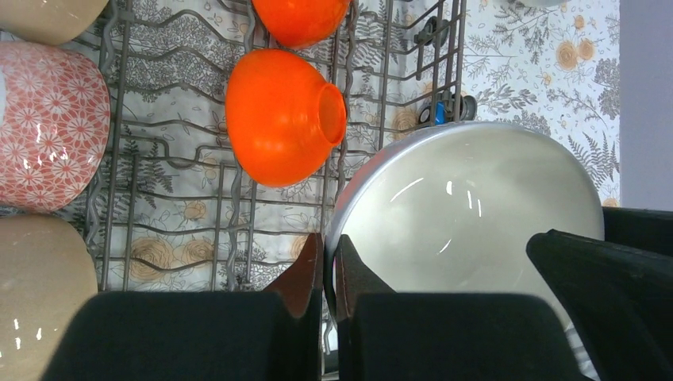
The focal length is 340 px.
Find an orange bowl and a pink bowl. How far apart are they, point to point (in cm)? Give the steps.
Orange bowl: at (283, 106), depth ≈ 24.0 cm
Pink bowl: at (55, 97), depth ≈ 19.7 cm
Gap across the image ≈ 12.7 cm
Depth gap = 24.0 - 19.7 = 4.3 cm
Total distance = sqrt(gap across the image^2 + depth gap^2) = sqrt(12.7^2 + 4.3^2) = 13.4 cm
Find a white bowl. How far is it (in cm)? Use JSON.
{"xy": [475, 184], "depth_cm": 16.7}
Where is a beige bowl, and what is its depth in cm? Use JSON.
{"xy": [48, 273], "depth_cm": 20.3}
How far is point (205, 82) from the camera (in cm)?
30.9
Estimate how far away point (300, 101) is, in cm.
24.2
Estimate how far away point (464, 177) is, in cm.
16.6
